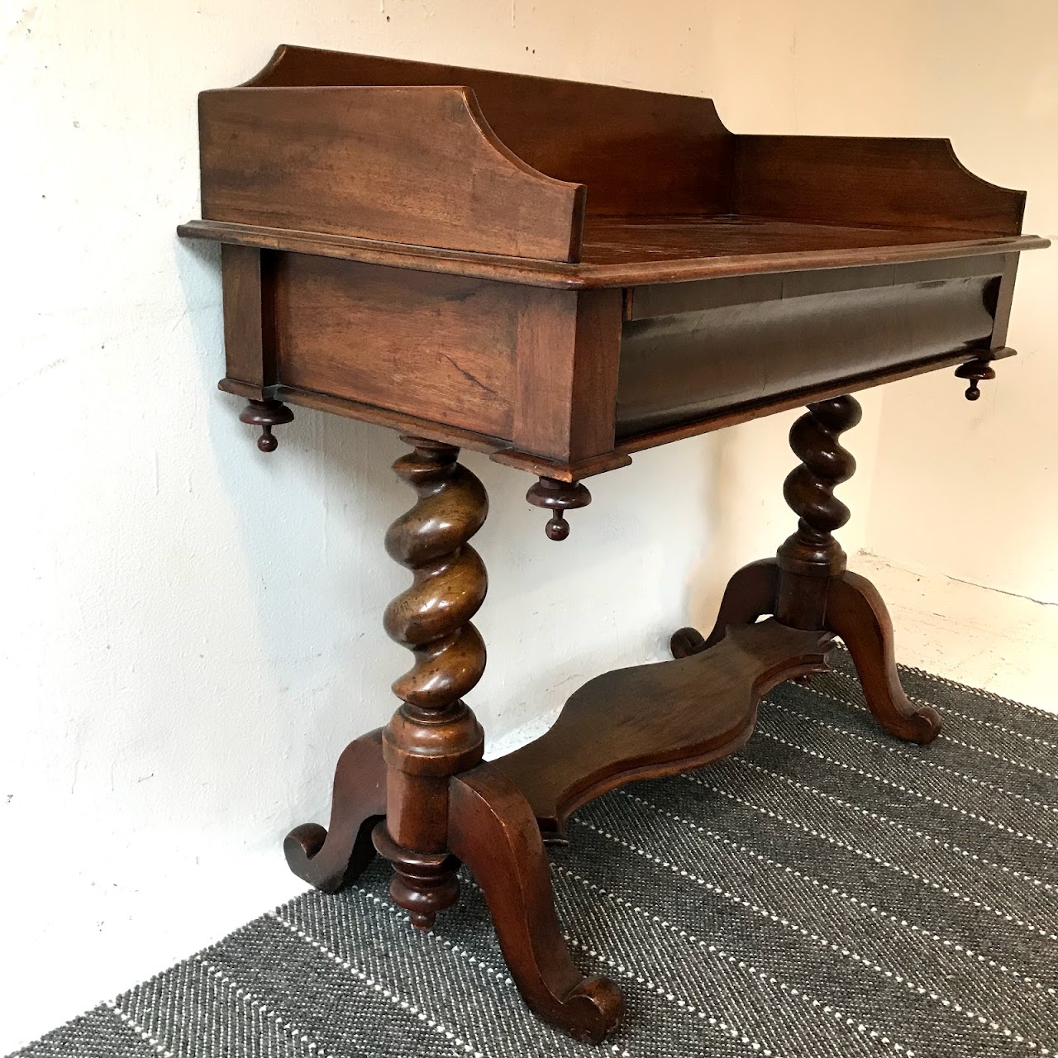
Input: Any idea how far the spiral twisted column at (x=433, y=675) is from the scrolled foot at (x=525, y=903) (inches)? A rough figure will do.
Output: 10 inches
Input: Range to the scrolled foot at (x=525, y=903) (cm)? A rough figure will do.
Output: 174 centimetres
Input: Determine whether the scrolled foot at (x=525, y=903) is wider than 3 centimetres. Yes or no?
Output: yes
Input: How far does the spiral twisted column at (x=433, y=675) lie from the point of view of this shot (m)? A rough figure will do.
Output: 1.75 metres
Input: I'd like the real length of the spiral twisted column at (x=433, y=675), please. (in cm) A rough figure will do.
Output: 50 centimetres
